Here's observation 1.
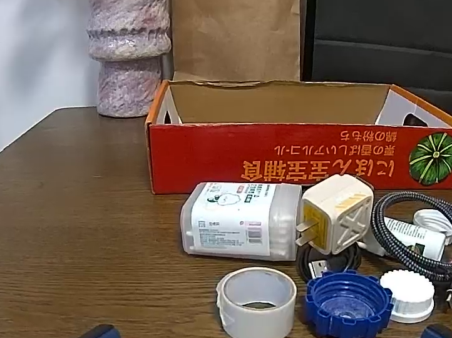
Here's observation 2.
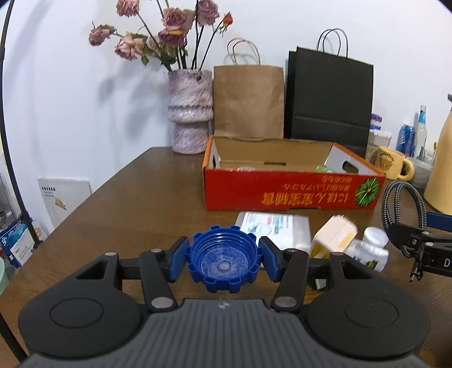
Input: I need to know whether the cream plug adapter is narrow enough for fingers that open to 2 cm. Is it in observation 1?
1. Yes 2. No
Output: 2. No
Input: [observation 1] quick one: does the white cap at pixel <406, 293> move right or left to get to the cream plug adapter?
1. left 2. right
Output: 1. left
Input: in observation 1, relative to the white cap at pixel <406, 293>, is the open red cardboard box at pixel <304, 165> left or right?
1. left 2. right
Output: 1. left
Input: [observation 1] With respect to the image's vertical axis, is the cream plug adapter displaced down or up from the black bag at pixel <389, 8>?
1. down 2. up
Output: 1. down
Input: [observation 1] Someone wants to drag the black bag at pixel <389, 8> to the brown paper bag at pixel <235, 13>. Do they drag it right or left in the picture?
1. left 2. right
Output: 1. left
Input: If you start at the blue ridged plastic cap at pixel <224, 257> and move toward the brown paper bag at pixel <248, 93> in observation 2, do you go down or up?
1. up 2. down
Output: 1. up
